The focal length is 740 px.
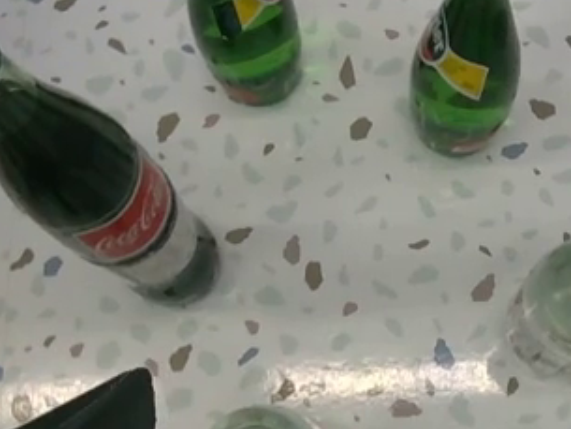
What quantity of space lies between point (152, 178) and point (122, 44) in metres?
0.245

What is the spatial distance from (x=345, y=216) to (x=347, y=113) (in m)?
0.079

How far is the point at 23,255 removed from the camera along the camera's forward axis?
54.0 cm

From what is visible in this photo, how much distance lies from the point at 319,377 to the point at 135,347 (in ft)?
0.415

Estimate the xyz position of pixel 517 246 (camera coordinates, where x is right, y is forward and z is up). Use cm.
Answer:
(15.9, 49.3, -2.1)

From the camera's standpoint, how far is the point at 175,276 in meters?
0.457

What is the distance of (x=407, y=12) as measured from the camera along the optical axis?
56.4 cm

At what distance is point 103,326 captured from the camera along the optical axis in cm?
51.4

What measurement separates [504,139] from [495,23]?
0.477ft

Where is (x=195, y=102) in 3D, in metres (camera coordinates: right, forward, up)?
(-0.064, 0.562, 0.081)

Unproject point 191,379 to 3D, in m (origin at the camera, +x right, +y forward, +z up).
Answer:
(-0.062, 0.494, -0.110)

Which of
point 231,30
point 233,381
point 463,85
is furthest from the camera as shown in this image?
point 233,381

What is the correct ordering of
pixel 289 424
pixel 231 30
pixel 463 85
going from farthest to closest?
pixel 231 30 → pixel 463 85 → pixel 289 424

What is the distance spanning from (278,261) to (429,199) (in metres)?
0.114

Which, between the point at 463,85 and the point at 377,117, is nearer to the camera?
the point at 463,85

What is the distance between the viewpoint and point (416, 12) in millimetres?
562

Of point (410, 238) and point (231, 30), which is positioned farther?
point (410, 238)

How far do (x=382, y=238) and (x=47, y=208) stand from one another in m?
0.241

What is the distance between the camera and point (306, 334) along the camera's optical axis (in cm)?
49.3

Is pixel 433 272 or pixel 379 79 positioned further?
pixel 379 79

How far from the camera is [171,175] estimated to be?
1.789ft

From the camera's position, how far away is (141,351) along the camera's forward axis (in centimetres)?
50.5

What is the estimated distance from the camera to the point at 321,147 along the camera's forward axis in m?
0.537
